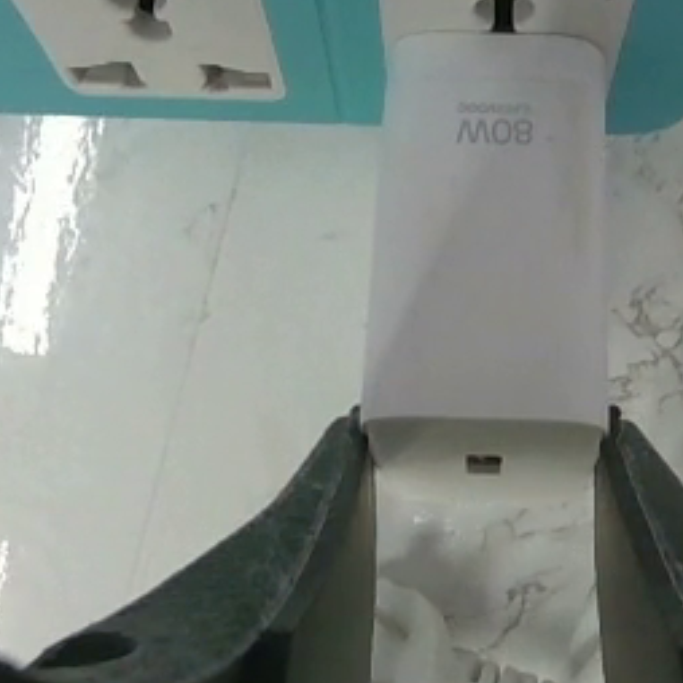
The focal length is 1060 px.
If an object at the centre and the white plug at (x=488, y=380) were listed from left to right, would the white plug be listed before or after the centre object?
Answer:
after
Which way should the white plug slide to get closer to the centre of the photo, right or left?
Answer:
left
